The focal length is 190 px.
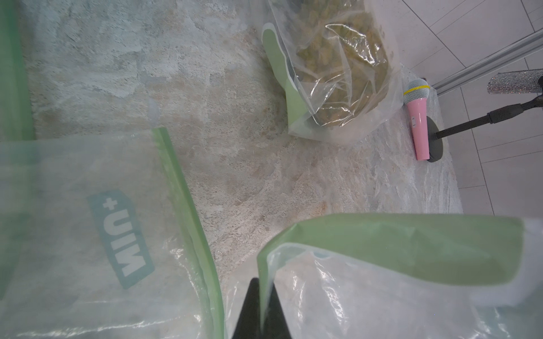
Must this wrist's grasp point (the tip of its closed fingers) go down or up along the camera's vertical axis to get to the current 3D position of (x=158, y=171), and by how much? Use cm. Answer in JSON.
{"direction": "up", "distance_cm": 5.5}

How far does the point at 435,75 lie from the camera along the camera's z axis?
589mm

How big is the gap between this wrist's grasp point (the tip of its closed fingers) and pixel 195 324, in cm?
11.0

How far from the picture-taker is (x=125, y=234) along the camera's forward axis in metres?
0.146

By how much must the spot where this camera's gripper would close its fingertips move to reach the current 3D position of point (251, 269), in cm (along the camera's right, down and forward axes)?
(-1.3, 4.0, 10.5)

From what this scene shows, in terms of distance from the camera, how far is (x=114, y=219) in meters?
0.145

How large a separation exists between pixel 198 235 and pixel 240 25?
0.255 metres

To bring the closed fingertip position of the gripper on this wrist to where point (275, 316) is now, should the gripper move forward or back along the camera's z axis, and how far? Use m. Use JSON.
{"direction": "back", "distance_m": 0.028}

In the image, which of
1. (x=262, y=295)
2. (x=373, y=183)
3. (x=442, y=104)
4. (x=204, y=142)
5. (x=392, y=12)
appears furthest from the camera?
(x=442, y=104)

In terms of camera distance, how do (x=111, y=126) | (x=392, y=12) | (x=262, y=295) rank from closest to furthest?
(x=262, y=295) → (x=111, y=126) → (x=392, y=12)

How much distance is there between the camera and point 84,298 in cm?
13.0

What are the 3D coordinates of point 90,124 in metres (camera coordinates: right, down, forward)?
(-0.142, -0.041, 0.155)

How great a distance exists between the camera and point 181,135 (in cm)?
19.0

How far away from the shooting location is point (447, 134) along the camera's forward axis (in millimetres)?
455

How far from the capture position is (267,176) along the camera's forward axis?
23.2 centimetres

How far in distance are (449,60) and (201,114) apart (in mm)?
727

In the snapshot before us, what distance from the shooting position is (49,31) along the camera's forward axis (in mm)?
154

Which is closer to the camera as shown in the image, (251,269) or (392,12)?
(251,269)

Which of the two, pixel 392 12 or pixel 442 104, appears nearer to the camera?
pixel 392 12

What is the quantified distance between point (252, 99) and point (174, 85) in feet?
0.294

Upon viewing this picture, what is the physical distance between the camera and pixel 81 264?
0.132 metres

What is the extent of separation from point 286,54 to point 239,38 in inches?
3.74

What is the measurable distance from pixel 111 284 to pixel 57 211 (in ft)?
0.200

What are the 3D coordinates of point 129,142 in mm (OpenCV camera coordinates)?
(-117, -29, 165)

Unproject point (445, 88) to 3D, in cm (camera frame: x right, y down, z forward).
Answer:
(58.7, -27.1, 61.2)

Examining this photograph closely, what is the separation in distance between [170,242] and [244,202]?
0.080 metres

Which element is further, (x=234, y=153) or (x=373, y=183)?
(x=373, y=183)
